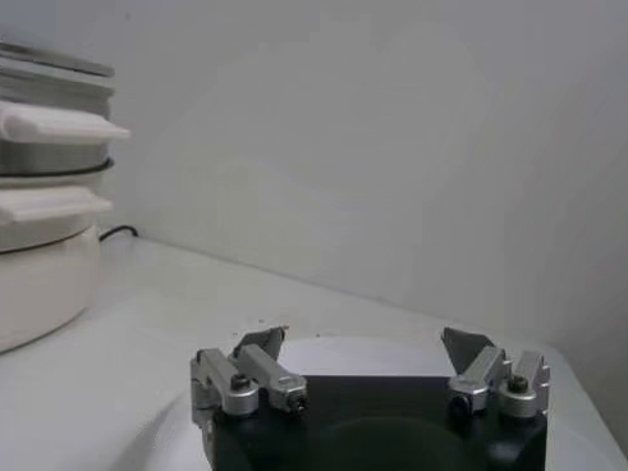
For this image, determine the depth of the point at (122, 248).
63.3 cm.
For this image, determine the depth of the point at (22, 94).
30.1 cm.
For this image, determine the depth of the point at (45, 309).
36.9 cm.
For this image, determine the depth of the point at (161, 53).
62.5 cm.
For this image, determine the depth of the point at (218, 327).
45.6 cm.
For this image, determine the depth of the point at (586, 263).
50.5 cm.
